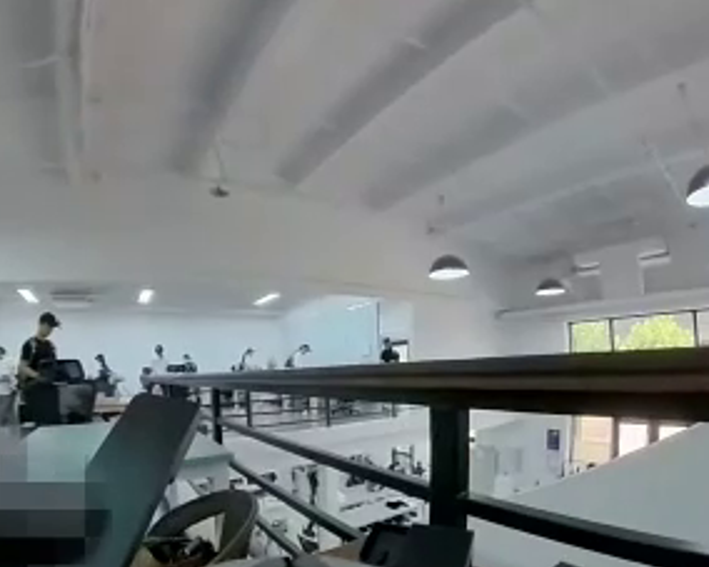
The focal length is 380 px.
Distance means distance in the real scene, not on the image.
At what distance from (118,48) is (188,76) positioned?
0.720 metres

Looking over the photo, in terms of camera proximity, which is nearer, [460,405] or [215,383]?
[460,405]

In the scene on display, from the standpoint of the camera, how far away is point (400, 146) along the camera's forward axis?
16.120ft

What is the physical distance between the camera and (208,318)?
17.930 ft

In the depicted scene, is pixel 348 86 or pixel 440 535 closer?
pixel 440 535

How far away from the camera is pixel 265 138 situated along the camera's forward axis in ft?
14.868

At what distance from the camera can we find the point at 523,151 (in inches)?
189.08

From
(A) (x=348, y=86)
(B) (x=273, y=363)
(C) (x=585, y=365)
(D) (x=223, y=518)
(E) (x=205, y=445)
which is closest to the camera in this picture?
(C) (x=585, y=365)

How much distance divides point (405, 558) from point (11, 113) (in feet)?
16.164

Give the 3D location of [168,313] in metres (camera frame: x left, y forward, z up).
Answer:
(2.748, 5.225, -0.364)

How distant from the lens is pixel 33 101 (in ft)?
9.809

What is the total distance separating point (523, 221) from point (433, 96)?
288.6 cm

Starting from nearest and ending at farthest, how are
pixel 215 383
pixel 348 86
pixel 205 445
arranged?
pixel 205 445, pixel 215 383, pixel 348 86

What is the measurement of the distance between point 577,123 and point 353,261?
3406 millimetres

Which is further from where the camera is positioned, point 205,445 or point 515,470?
point 515,470

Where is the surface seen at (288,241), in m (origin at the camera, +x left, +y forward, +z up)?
(0.908, 5.327, 0.608)

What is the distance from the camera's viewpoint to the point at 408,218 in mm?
6251

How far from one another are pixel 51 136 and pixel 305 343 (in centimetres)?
452.1

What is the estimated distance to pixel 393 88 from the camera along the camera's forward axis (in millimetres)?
3957

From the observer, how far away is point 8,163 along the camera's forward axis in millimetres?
3589

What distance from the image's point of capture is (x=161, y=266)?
14.882ft

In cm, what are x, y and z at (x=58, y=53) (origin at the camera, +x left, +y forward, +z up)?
(229.0, 247.0, 206.5)

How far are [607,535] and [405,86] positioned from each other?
4.170 m
